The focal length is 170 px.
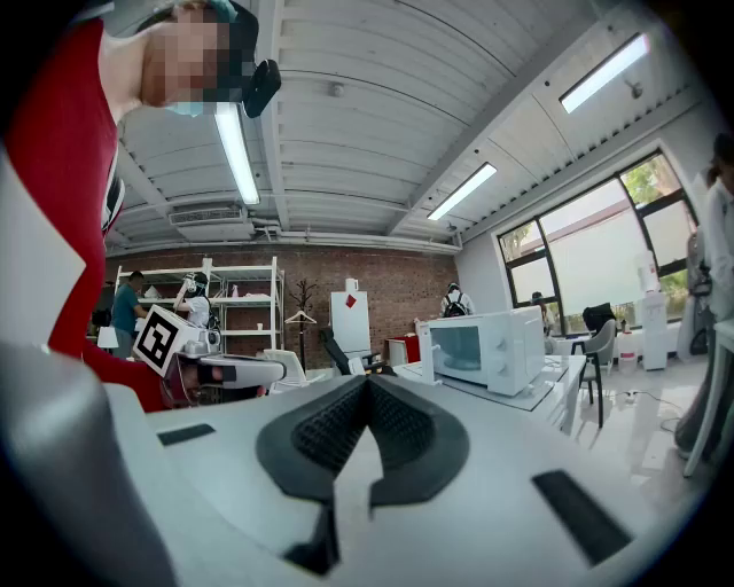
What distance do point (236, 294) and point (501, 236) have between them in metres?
4.760

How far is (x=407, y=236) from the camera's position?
12.075 feet

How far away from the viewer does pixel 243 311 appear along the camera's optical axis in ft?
7.937

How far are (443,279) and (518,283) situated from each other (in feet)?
5.109

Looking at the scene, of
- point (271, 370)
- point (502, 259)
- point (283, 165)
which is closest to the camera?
point (271, 370)

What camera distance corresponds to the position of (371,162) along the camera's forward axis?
1786mm

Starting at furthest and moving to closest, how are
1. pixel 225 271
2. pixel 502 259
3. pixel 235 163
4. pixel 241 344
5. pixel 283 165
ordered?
pixel 502 259 > pixel 241 344 > pixel 225 271 > pixel 283 165 > pixel 235 163

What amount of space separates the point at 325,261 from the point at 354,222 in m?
0.894

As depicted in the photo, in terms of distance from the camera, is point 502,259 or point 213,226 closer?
point 213,226

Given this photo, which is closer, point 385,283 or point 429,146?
point 429,146

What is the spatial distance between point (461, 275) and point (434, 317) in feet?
4.114

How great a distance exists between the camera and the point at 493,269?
298.4 cm

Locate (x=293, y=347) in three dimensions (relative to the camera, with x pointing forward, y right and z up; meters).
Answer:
(2.535, -1.187, -0.912)

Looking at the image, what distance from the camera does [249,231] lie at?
2315 mm

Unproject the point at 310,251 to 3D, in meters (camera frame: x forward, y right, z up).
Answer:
(2.964, -1.035, 0.689)

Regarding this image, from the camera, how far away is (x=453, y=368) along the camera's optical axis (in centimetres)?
64.8

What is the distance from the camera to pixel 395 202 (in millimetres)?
2551

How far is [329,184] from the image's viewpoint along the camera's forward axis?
2.080 metres

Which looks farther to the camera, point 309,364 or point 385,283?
point 385,283

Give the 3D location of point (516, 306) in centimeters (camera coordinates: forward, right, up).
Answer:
(271.5, 283.5, -31.5)

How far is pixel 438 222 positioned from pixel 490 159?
1.604m

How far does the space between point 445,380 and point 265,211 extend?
3101 mm

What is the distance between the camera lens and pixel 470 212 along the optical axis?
9.278ft
